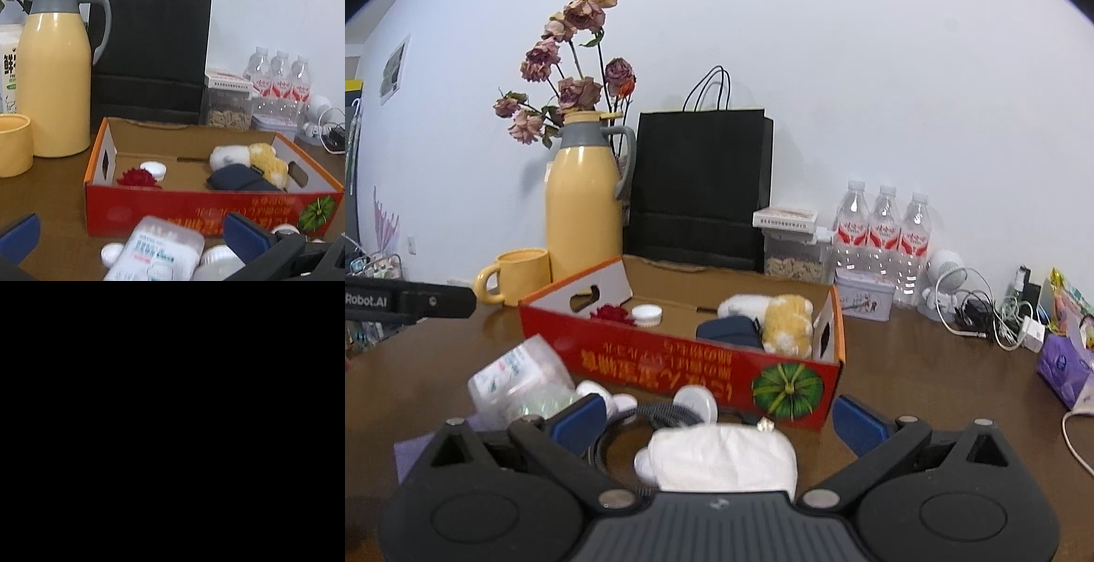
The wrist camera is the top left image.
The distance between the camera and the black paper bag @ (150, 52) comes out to 573 millimetres.
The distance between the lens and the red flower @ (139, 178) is 383 millimetres.
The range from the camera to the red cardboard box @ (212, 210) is 302 millimetres.
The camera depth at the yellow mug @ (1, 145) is 365 millimetres.
